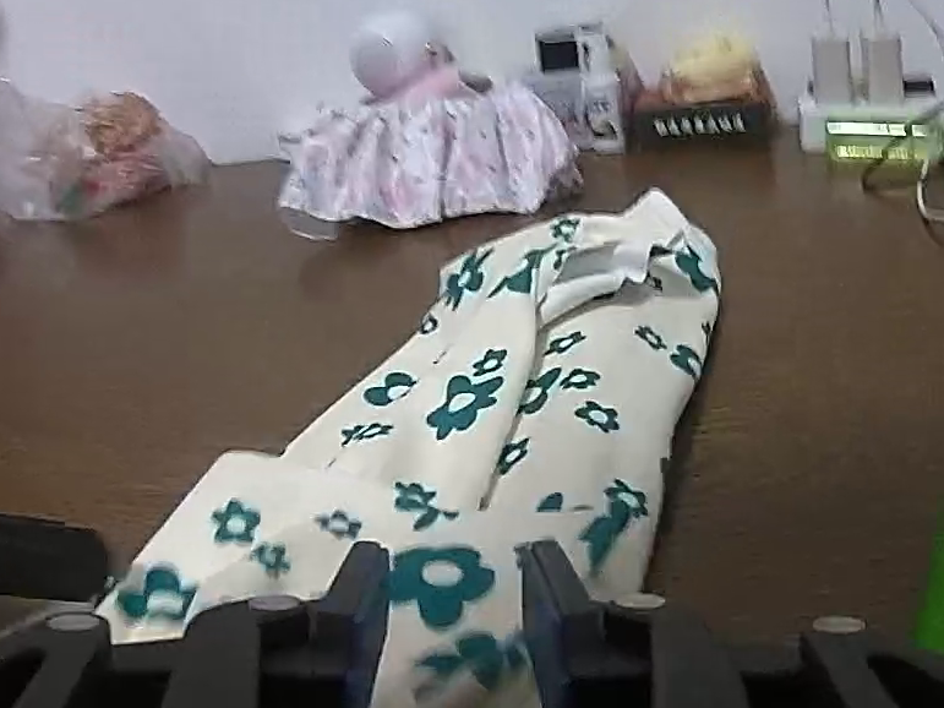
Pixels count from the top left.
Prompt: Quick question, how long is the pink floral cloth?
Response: 187 mm.

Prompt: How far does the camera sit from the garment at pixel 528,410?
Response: 294 mm.

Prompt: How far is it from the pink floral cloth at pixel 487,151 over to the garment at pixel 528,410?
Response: 340 mm.

